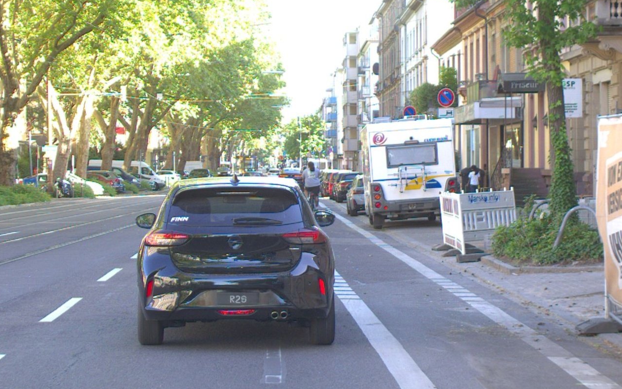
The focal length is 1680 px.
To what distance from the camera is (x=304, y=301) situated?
13488 mm

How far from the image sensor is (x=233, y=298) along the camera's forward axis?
530 inches

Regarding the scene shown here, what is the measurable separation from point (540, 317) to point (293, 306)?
5.09m

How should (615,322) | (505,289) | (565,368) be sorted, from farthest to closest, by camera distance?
1. (505,289)
2. (615,322)
3. (565,368)

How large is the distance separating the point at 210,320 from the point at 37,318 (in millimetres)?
4363

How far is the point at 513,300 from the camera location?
20097 millimetres

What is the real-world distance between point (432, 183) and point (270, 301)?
30.4 meters

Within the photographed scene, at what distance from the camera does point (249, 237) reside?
44.6 feet

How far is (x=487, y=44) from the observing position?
258ft

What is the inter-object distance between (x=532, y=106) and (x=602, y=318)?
4478 centimetres

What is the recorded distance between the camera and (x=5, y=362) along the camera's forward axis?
13.3 metres

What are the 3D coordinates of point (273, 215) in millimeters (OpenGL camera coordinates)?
(-314, -176, -13858)

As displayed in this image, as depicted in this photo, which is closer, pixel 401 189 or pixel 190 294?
pixel 190 294

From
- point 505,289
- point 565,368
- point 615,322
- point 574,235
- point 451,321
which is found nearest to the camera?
point 565,368

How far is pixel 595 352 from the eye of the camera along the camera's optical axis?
14475 millimetres

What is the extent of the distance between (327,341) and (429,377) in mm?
1616

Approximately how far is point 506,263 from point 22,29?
181 ft

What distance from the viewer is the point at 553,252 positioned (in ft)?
81.4

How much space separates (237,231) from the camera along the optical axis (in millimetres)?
13597

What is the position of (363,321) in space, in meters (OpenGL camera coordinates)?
(0.52, -1.26, -16.84)

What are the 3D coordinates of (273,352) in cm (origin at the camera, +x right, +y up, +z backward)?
(-32, -132, -1414)

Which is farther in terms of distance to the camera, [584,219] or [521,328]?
[584,219]
